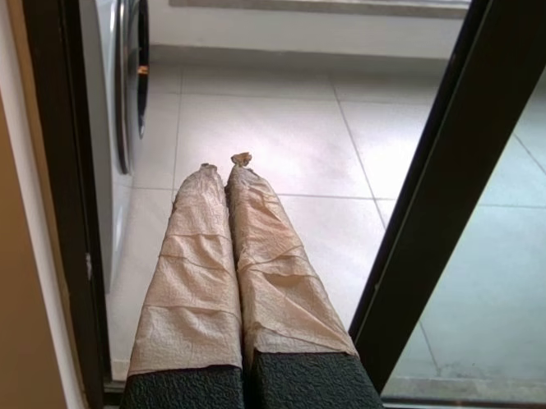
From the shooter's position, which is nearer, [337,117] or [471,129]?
[471,129]

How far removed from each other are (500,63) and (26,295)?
61.5cm

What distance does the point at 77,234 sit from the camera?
0.71 meters

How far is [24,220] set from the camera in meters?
0.58

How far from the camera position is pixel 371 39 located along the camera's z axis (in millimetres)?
2272

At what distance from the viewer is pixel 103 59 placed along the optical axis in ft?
2.97

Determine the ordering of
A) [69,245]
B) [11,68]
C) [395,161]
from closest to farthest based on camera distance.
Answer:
[11,68] → [69,245] → [395,161]

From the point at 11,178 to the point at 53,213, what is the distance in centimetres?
14.8

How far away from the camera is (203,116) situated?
195.4 cm

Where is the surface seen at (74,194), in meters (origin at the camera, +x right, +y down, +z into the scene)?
(-0.260, -0.013, 0.668)

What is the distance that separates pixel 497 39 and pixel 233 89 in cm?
159.1

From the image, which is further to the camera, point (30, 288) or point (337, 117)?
point (337, 117)

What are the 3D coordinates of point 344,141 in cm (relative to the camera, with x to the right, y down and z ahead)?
(23.4, -21.5, 191.3)

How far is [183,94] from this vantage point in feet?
6.75

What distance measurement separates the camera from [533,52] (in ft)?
1.90

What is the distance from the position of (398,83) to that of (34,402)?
1843mm

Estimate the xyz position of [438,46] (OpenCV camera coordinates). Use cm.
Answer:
(65.1, -63.7, 230.3)

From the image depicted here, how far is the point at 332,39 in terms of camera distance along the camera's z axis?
2263mm

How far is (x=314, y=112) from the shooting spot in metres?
2.03

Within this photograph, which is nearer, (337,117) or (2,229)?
(2,229)

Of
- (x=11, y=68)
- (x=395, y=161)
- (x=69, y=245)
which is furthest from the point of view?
(x=395, y=161)

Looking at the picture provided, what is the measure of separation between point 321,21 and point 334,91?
309mm

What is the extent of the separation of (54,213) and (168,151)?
43.96 inches
